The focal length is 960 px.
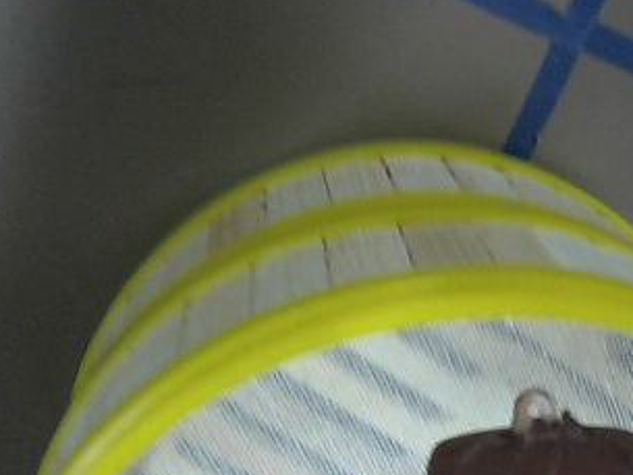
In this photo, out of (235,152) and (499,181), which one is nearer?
(499,181)

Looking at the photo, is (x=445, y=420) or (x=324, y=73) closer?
(x=445, y=420)

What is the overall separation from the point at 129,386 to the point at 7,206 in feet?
0.382

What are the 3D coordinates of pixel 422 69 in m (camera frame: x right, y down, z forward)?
(0.032, -0.051, 0.297)

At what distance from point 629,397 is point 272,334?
0.102m

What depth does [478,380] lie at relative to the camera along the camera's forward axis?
23.4cm

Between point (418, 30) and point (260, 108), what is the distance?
0.173ft

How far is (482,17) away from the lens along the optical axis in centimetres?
29.3

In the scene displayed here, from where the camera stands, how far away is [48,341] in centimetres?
32.0

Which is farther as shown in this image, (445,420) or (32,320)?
(32,320)

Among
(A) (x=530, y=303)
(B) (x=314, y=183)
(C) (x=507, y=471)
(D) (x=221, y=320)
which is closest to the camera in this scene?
(C) (x=507, y=471)

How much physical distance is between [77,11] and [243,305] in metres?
0.120

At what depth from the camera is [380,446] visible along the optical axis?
0.784 feet

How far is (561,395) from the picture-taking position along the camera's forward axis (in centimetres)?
23.6

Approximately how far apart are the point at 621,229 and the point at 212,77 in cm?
13.0

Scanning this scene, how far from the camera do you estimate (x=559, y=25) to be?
295 millimetres

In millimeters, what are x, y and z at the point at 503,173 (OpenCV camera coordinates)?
(56, -20, 289)

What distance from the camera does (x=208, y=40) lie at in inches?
11.54

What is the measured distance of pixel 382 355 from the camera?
231 mm

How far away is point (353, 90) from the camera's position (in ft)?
0.979

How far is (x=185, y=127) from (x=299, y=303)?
4.69 inches

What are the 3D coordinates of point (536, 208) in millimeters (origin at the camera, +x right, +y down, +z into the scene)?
(58, -8, 250)

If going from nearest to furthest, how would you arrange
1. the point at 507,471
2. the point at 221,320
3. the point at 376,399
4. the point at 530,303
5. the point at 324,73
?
the point at 507,471, the point at 530,303, the point at 221,320, the point at 376,399, the point at 324,73
